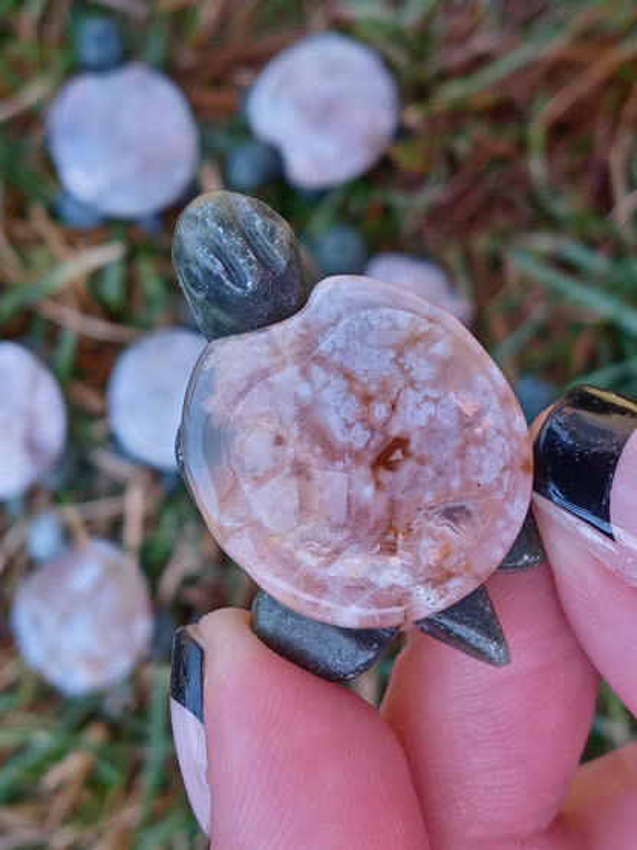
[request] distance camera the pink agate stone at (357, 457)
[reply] Around 10.4 centimeters.
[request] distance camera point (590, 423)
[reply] Around 10.9 centimeters.
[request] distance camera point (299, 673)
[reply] Around 11.2 centimeters.
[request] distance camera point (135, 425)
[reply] Around 14.9 centimeters.
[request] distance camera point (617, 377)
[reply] Around 15.3 centimeters.
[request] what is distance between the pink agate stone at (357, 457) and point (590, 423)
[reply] ~1.9 centimeters
